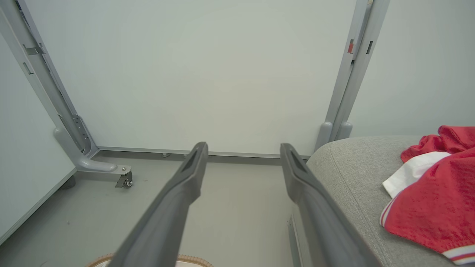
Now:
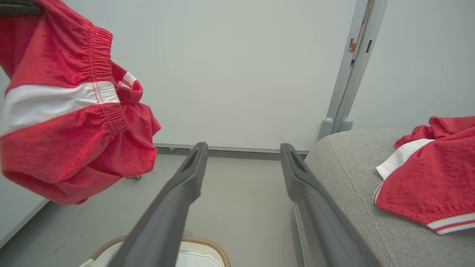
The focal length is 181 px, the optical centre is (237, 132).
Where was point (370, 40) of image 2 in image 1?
[371, 41]
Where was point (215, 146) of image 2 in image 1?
[212, 151]
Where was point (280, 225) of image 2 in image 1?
[278, 236]
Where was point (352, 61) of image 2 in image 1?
[352, 61]
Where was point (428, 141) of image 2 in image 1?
[441, 155]
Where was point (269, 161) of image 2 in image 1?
[268, 166]
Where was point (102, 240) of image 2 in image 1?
[89, 254]
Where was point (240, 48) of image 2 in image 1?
[234, 49]
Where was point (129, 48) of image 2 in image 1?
[117, 49]
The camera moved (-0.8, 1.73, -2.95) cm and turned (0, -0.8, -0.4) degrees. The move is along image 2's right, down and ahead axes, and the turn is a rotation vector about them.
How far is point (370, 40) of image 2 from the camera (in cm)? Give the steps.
Match in image 1: (371, 41)
Lens distortion: small
Without the rotation = (371, 41) rotated by (0, 0.8, 0.4) degrees = (376, 41)
Parallax in x = 376 − 370 = 6 px, too small to triangulate
Depth by eye ≈ 49.4 cm
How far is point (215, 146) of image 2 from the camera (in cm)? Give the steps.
Match in image 1: (212, 151)
Lens distortion: small
Without the rotation = (212, 151) rotated by (0, 0.8, 0.4) degrees = (214, 151)
Parallax in y = 151 − 146 = 5 px, too small to triangulate
Depth by eye ≈ 73.7 cm
